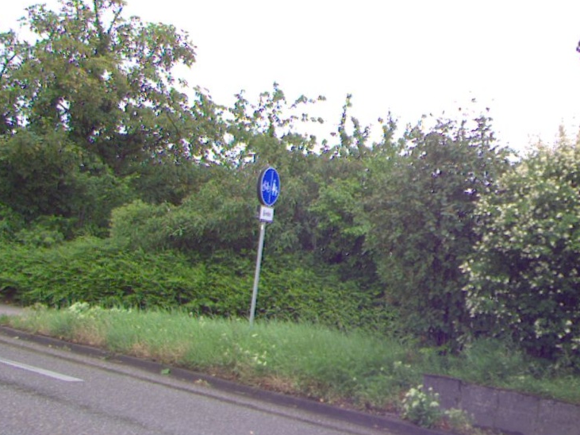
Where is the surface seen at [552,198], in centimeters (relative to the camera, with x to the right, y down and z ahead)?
(310, -23, 896)

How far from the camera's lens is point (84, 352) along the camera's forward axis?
41.0 ft

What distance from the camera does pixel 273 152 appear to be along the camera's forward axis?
20748 mm

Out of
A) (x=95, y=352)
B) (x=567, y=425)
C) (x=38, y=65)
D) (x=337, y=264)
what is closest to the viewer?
(x=567, y=425)

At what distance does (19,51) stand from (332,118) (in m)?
7.96

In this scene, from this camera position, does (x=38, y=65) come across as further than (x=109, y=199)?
Yes

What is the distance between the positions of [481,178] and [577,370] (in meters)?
2.62

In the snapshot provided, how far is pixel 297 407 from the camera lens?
9750 millimetres

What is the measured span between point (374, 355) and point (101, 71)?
1341 cm

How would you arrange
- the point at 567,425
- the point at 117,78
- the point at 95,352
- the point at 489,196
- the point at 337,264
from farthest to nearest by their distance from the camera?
the point at 117,78 > the point at 337,264 > the point at 95,352 > the point at 489,196 > the point at 567,425

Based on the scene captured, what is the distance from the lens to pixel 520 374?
9.24m

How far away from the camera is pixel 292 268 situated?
60.2ft

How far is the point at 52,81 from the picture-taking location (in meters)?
22.2

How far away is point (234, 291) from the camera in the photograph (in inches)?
725

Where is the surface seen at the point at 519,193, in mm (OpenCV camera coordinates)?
(2888, -305, 9635)

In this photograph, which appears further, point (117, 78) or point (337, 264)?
point (117, 78)

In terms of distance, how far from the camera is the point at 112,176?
2372cm

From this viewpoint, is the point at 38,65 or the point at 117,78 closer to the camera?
the point at 117,78

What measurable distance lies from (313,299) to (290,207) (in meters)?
2.40

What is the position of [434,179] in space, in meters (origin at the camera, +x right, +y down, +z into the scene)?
(2.01, -0.51, 10.82)

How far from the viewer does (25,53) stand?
22.4m

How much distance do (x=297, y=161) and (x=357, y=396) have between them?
1342 centimetres

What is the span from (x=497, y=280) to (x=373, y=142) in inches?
510
